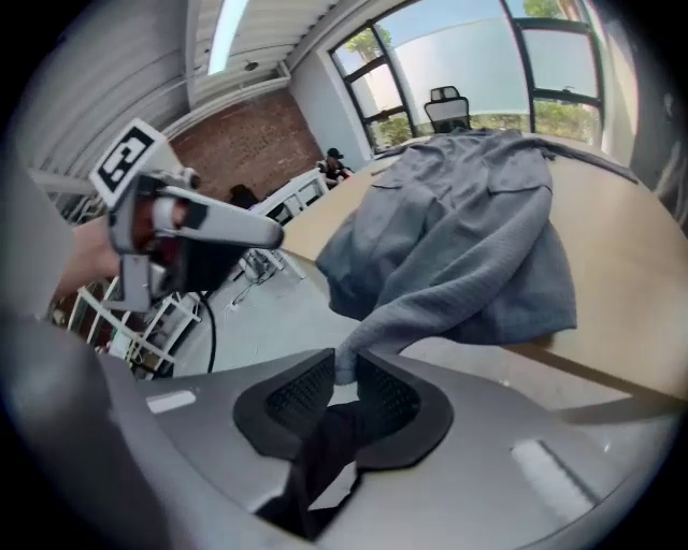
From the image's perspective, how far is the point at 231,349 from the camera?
1.339 metres

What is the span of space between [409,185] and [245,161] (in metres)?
3.277

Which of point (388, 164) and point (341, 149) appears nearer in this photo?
point (388, 164)

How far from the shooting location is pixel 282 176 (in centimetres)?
273.9

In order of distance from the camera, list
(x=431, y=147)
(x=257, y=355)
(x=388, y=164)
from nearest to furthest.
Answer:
(x=431, y=147) → (x=388, y=164) → (x=257, y=355)

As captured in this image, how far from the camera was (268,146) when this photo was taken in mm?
2352

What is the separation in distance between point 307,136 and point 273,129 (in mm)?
727

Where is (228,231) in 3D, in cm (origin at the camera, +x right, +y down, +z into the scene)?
(-9.2, -3.0, 10.4)

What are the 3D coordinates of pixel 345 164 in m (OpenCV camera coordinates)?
(-0.081, -2.170, 2.946)

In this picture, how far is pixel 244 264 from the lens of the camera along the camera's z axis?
1.948m

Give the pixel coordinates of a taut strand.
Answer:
(430,305)

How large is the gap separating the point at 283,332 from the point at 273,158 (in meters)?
3.039

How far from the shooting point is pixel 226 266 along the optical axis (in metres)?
0.138

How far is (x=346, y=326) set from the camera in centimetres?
107.7

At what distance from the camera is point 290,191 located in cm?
123.3

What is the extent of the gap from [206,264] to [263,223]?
7.3 cm

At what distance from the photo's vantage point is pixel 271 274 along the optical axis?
197.0cm

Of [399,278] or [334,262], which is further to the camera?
[334,262]
